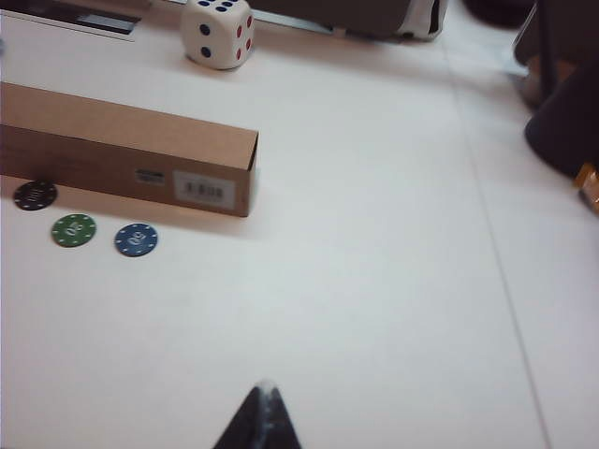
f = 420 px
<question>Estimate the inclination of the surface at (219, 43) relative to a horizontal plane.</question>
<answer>89 degrees.</answer>
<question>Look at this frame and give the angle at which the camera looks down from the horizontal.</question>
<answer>49 degrees.</answer>
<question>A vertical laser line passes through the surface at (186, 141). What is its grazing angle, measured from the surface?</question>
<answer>90 degrees.</answer>
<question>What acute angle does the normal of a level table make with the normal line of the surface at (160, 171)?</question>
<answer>87 degrees.</answer>
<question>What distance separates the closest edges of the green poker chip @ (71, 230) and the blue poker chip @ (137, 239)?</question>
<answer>2.0cm.</answer>
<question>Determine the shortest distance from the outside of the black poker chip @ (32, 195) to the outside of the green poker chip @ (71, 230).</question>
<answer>2.4cm.</answer>
